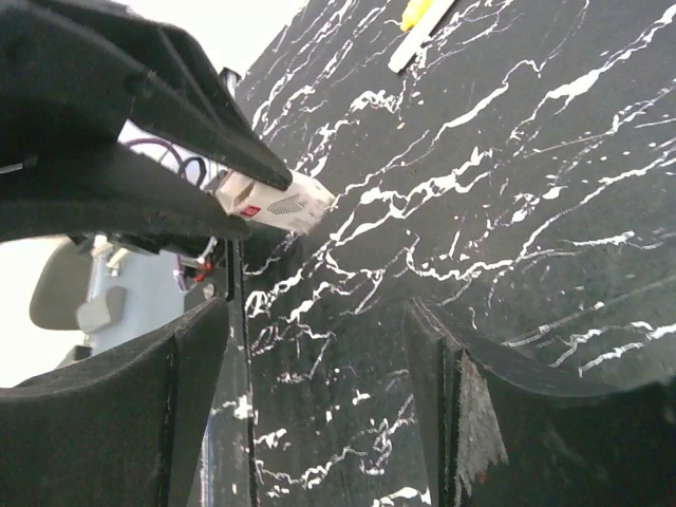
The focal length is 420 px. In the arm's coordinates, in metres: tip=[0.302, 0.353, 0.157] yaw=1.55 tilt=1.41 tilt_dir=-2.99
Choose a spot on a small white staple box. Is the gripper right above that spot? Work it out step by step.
Small white staple box: at (297, 210)
Spot straight below the gripper: (490, 360)
Offset right in the image: about -0.039 m
Offset up in the image: about 0.068 m
Image right, in the arm's axes = (cos(yaw), sin(yaw)) = (cos(1.55), sin(1.55)) = (0.021, 1.000)
Image up, in the arm's axes = (-sin(yaw), cos(yaw)) = (-1.000, 0.021)
Move = offset right * image right + offset up * image up = -0.039 * (0.021, 1.000) + 0.068 * (-1.000, 0.021) = (-0.069, -0.038) m
Target = tip + move = (0.302, 0.353) + (-0.069, -0.038) = (0.233, 0.315) m
Length of the move = sqrt((-0.069)^2 + (-0.038)^2) = 0.079 m
Lined up (within 0.02 m)? 0.079 >= 0.02, so no
